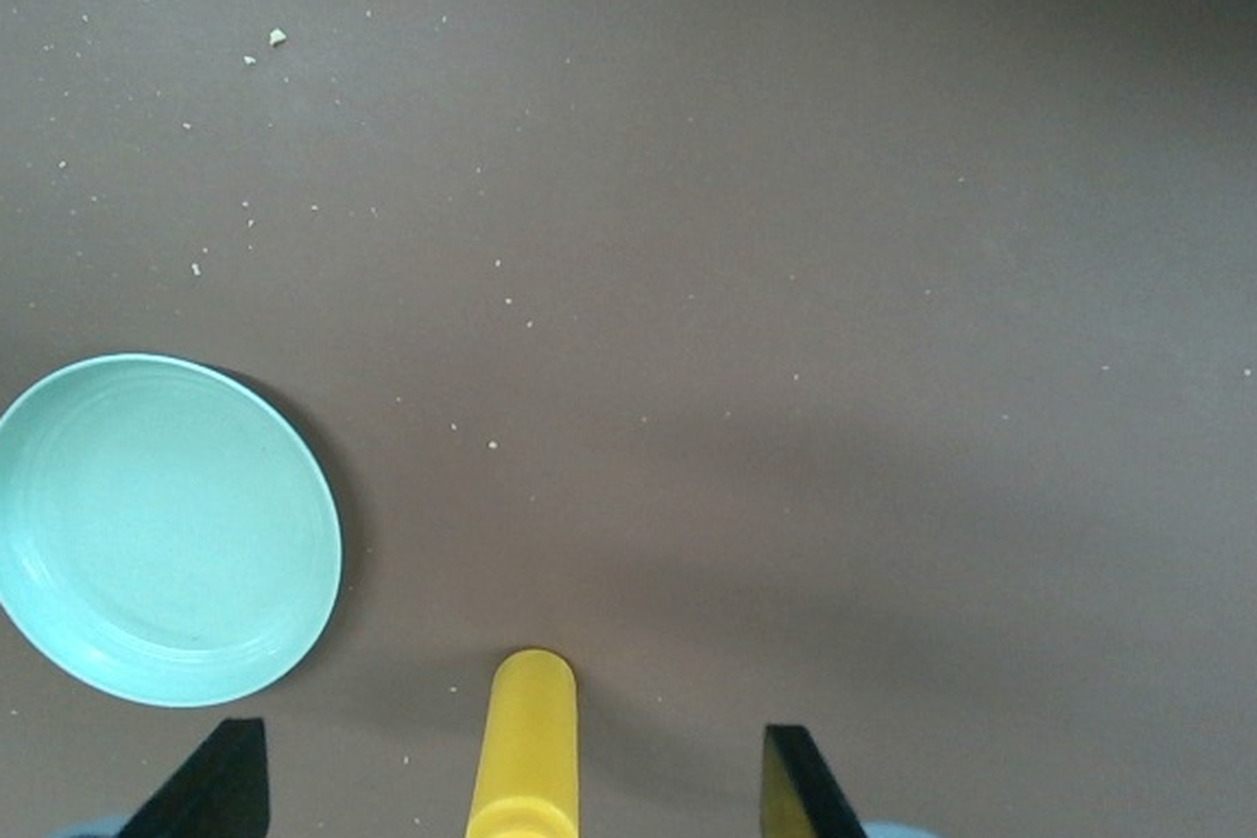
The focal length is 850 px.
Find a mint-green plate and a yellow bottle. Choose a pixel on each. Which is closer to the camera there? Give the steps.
Mint-green plate: at (160, 529), depth ~ 46.8 cm
Yellow bottle: at (522, 825), depth ~ 34.7 cm
Depths: 34.7 < 46.8
Answer: yellow bottle
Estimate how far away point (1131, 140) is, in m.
0.41
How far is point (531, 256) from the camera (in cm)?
43.1
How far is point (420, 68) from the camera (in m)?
0.41
